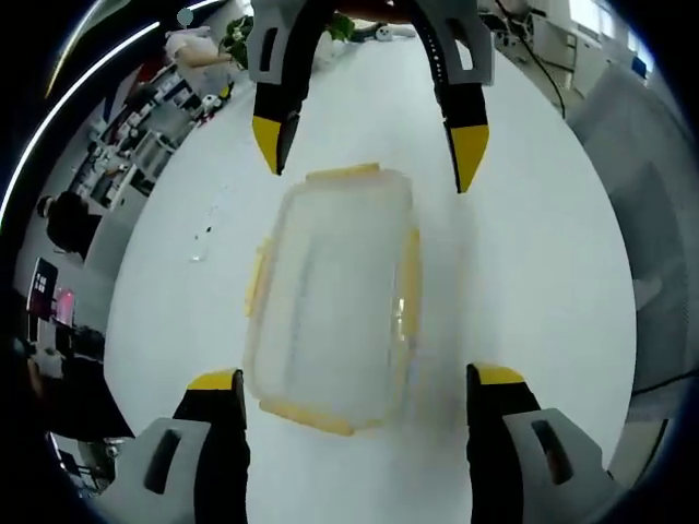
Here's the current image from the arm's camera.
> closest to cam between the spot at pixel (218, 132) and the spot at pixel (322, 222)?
the spot at pixel (322, 222)
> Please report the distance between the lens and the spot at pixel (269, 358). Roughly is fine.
8 inches
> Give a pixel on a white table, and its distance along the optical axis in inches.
(524, 250), 7 inches
